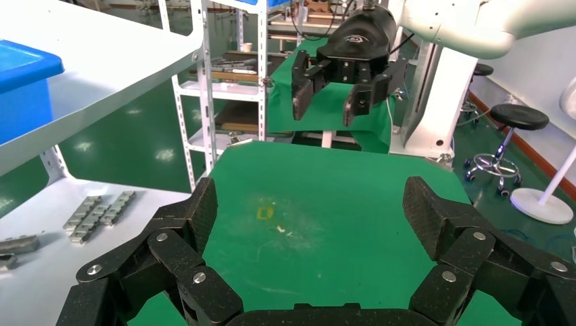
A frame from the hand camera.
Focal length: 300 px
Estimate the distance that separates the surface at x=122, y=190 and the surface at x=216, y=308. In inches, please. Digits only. 29.3
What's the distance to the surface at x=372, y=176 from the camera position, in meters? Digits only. 0.678
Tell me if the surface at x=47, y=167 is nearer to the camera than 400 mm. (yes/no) no
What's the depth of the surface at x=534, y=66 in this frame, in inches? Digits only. 85.5
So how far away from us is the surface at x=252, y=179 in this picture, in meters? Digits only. 0.640
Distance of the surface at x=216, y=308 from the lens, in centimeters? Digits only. 7.7
